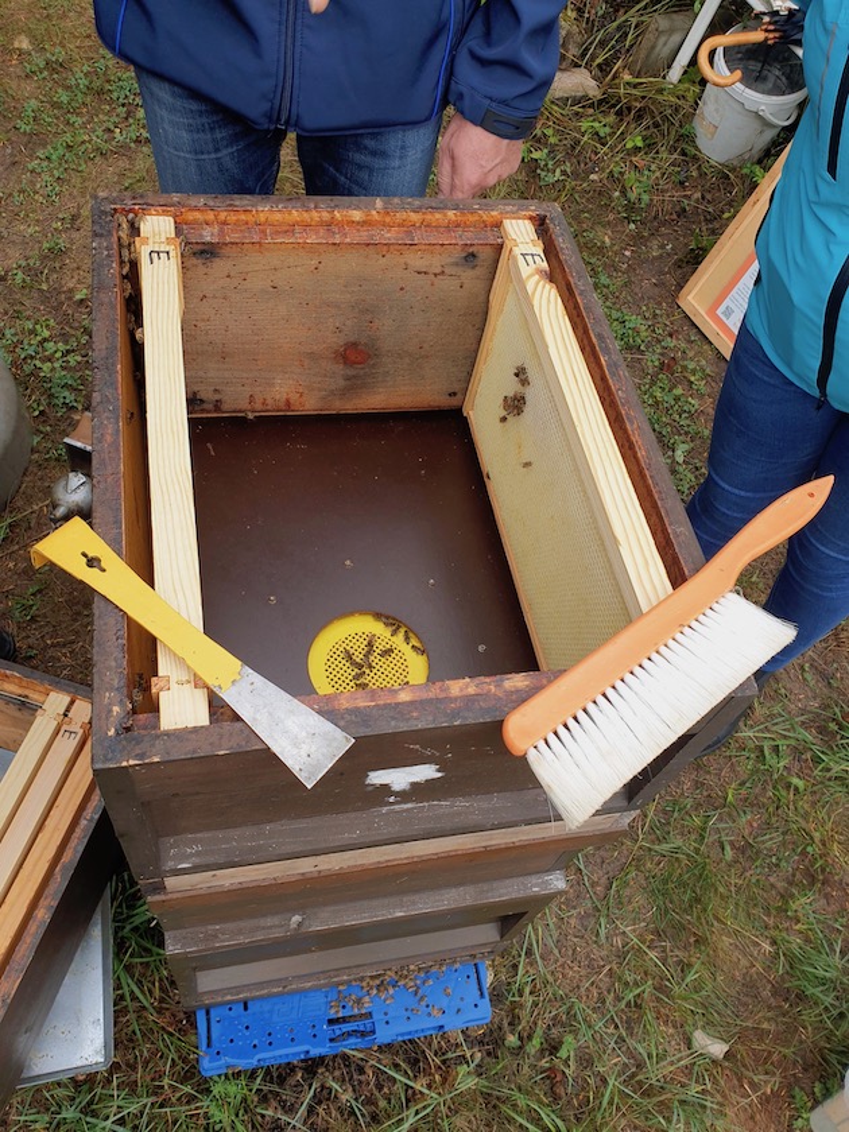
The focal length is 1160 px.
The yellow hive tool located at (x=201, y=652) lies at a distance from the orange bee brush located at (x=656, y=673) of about 33 cm.
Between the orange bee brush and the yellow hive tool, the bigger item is the orange bee brush.
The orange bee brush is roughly 9 cm across.
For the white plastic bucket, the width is 28 cm.
